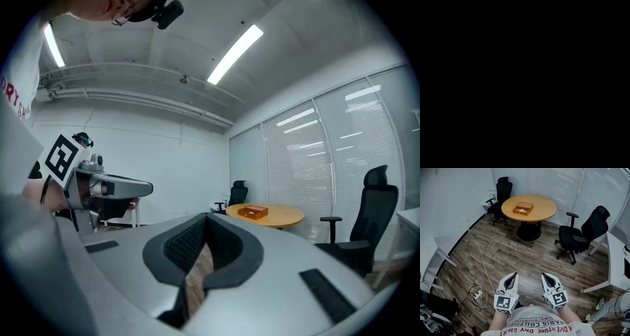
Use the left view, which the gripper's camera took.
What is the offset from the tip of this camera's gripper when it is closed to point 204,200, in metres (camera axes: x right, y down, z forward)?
(-0.108, 0.919, 2.508)

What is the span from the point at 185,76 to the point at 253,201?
2.946 metres

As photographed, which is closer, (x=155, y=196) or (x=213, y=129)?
(x=155, y=196)

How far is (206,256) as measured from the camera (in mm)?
1151

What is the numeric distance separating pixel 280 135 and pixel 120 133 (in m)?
3.494

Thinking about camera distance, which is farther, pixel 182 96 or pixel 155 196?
pixel 182 96

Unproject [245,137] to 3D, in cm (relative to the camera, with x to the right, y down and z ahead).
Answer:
(94.6, -71.3, 244.1)

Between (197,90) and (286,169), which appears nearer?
(286,169)

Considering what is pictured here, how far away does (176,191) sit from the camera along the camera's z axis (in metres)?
2.309

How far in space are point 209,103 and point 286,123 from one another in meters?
2.323

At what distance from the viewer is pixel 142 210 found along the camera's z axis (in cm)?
187.7

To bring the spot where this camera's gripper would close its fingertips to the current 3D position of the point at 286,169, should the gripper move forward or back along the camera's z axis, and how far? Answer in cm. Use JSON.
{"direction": "forward", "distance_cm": 136.9}

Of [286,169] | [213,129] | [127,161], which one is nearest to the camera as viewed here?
[286,169]

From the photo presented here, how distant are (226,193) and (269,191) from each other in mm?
1345

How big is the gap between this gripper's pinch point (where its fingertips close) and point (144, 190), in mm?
121

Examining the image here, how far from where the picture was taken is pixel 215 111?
2972 mm

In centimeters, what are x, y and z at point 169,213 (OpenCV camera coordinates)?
(-96.7, 117.1, 214.8)

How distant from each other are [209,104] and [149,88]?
183.0cm

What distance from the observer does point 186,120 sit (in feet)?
8.899

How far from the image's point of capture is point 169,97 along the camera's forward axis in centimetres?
230.5

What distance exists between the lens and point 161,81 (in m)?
1.955

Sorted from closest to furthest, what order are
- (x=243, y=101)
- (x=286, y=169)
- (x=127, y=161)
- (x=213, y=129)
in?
(x=286, y=169) → (x=127, y=161) → (x=243, y=101) → (x=213, y=129)

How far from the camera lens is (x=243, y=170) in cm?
240.2

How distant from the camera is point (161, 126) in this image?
234.9 centimetres

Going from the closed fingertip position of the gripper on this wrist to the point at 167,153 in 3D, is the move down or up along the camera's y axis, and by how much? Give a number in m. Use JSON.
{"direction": "up", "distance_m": 0.327}

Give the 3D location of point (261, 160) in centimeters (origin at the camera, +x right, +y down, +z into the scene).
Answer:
(112.2, -9.6, 198.6)

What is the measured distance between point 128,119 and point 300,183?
385.4 cm
